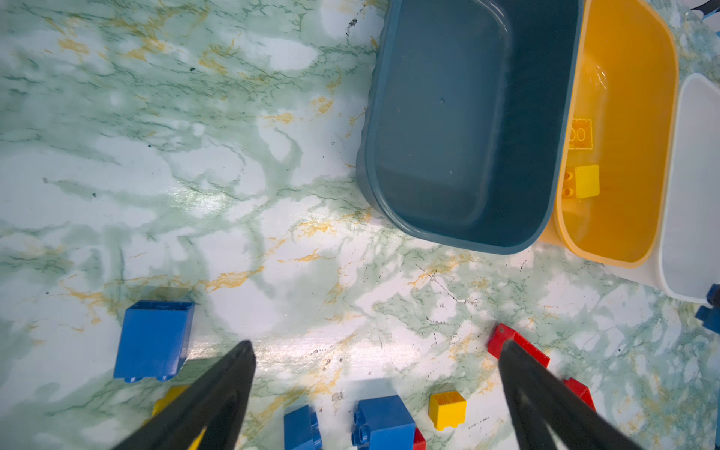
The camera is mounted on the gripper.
Input: What is the depth value of the square blue brick at column 303, row 435?
A) 17.9 centimetres
B) 28.1 centimetres
Output: A
Input: to get to the yellow brick at column 446, row 411, which way does the gripper go and how far on each axis
A) left: 6.8 centimetres, up: 17.5 centimetres, forward: 6.8 centimetres
B) left: 6.8 centimetres, down: 17.5 centimetres, forward: 6.8 centimetres
C) right: 6.8 centimetres, up: 17.5 centimetres, forward: 6.8 centimetres
D) right: 6.8 centimetres, down: 17.5 centimetres, forward: 6.8 centimetres
Output: D
Input: Estimate the vertical offset, in the end effector's frame, from the end-effector axis to the square blue brick at column 303, row 435.
A) up: 12.7 centimetres
B) down: 12.7 centimetres
Output: B
Input: To center the gripper on the square blue brick at column 303, row 435, go left or right?
A) left
B) right
Output: A
